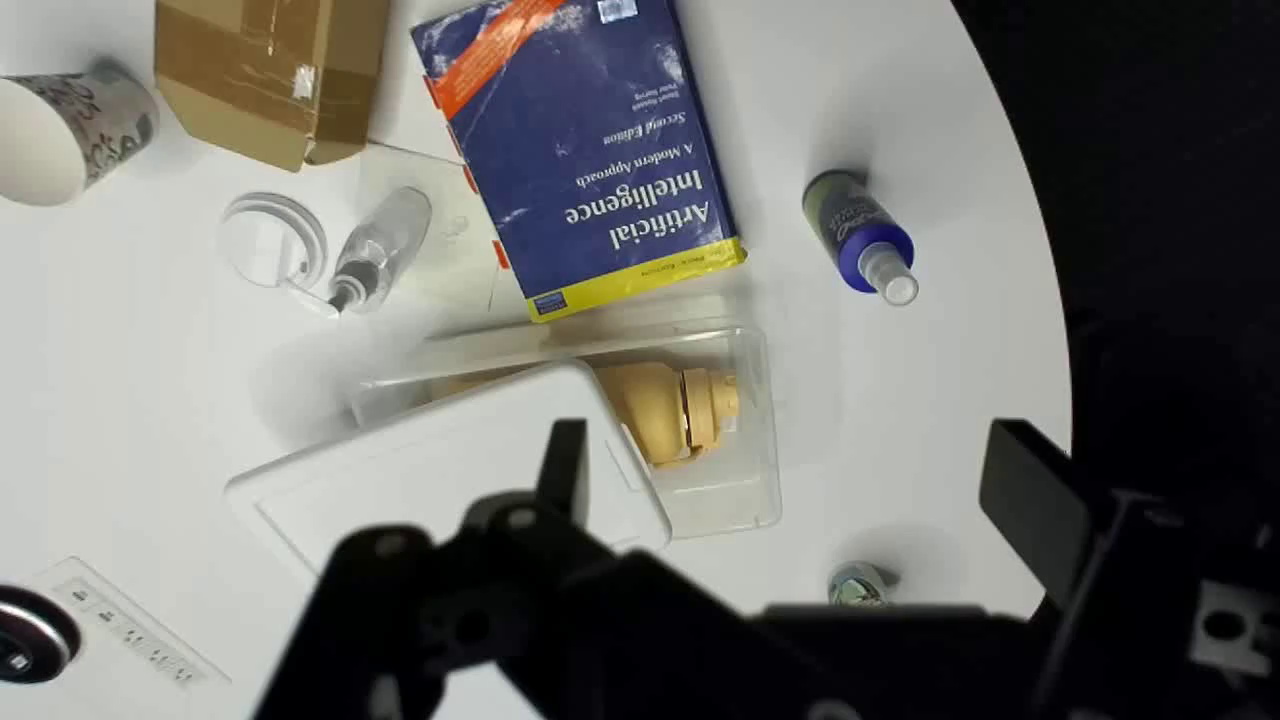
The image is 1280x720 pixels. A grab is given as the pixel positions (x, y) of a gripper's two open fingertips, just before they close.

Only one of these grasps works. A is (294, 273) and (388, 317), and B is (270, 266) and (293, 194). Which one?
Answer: A

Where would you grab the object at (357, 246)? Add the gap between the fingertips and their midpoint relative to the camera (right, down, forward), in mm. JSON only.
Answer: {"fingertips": [[297, 263], [393, 307]], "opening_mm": 68, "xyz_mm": [-205, -52, 502]}

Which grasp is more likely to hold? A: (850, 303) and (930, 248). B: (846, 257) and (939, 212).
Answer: A

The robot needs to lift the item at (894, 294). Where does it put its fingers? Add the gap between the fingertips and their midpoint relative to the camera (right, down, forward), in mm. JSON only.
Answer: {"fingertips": [[845, 301], [926, 236]], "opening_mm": 66, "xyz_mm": [160, -62, 490]}

